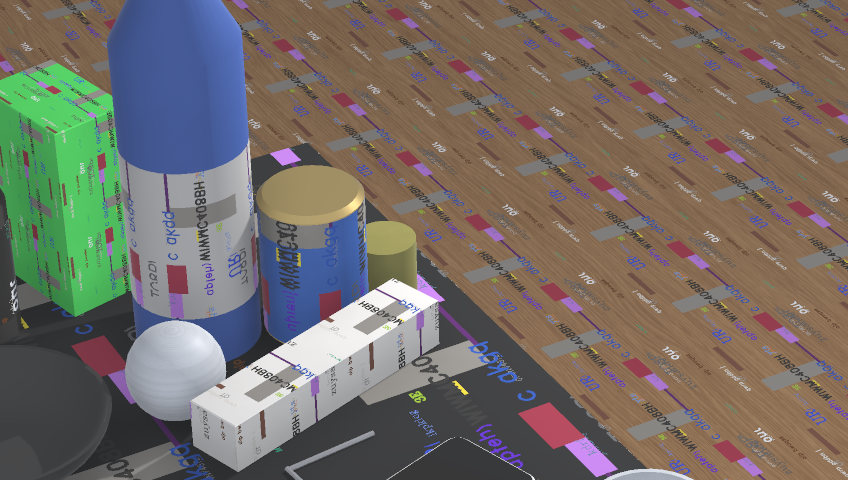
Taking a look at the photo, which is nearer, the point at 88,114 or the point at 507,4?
the point at 88,114

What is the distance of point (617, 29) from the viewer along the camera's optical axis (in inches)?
134.53

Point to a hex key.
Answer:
(325,454)

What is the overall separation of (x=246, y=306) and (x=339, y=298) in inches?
2.54

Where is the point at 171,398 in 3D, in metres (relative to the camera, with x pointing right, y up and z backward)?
(-0.164, -0.103, -1.645)

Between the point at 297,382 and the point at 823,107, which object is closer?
the point at 297,382

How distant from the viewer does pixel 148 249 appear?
66.57 inches

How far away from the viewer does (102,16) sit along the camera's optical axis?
348.0cm

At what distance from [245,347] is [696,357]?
1110 mm

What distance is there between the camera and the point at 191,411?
1.642m

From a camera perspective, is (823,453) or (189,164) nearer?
(189,164)

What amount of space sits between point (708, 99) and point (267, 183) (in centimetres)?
160.4

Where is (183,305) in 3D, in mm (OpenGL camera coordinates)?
(-163, -44, -1706)

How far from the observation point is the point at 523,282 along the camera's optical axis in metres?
2.903

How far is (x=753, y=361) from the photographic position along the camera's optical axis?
2762 millimetres

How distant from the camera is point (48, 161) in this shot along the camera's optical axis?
1728 mm

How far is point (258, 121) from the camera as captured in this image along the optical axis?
322.7cm

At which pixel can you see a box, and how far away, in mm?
(314, 374), 1659 mm

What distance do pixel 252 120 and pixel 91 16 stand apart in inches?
14.95
